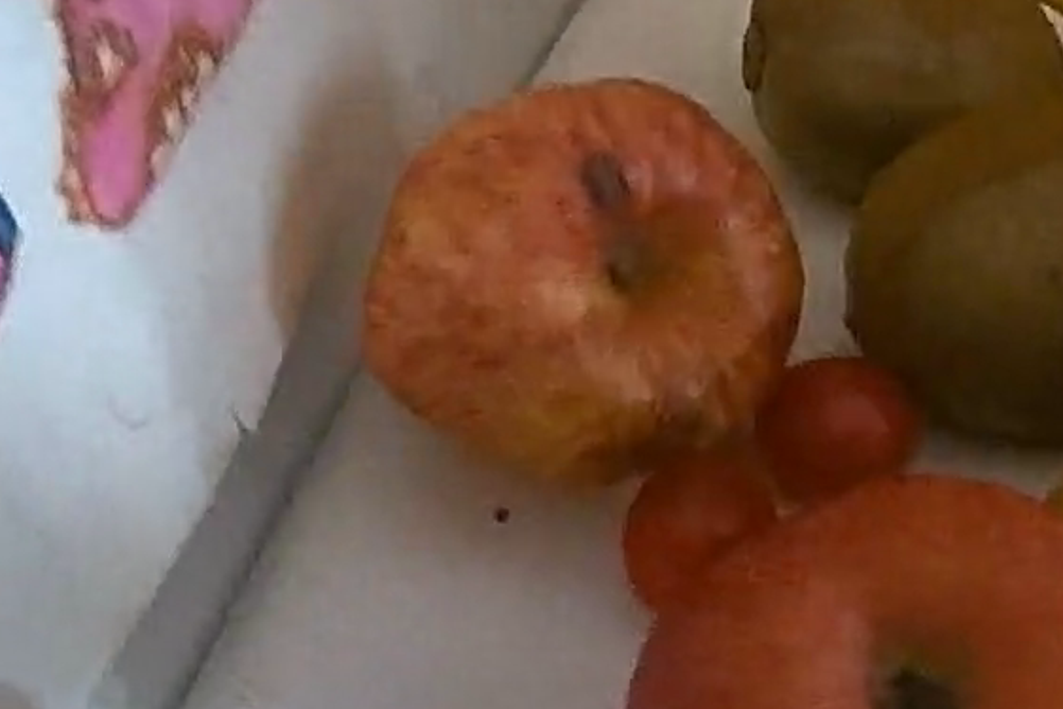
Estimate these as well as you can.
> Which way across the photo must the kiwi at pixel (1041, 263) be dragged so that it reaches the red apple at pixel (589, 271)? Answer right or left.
Left
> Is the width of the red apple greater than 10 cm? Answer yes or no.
No
